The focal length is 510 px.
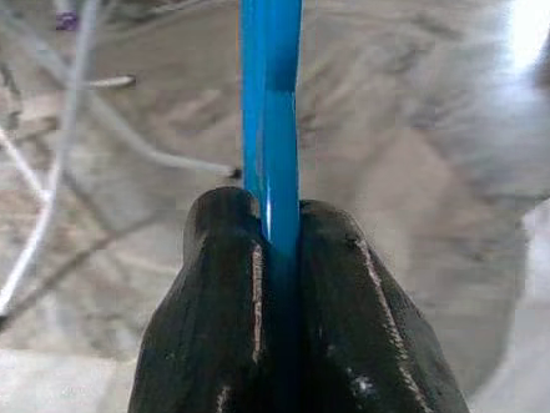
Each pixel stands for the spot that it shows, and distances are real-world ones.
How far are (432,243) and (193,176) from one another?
540mm

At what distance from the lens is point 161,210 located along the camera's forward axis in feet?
3.598

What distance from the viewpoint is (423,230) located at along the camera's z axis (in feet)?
3.565

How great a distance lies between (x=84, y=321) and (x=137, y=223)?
0.239 meters

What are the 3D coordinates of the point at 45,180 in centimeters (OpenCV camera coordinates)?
(-53.3, -6.1, 114.0)

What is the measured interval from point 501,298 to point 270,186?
101.3cm

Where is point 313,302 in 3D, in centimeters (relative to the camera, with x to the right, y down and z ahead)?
(0.5, 1.3, 6.8)

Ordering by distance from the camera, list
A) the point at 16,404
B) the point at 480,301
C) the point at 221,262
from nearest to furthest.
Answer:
1. the point at 221,262
2. the point at 16,404
3. the point at 480,301

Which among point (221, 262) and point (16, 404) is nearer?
point (221, 262)

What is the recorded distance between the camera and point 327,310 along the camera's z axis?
66 mm

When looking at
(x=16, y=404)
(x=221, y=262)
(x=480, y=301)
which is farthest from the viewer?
(x=480, y=301)

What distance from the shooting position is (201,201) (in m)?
0.086

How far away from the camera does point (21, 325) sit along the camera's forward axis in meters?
0.902

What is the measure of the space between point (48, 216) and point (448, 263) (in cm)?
77.3

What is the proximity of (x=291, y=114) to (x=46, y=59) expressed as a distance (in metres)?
0.821

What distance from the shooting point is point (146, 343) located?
6.5cm

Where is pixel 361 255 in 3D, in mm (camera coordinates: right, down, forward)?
(12, 7, 74)

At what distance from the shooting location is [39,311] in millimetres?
920

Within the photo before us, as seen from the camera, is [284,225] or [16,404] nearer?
[284,225]

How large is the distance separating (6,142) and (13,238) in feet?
0.656

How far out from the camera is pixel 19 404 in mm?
817

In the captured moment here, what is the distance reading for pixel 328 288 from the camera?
6.8cm
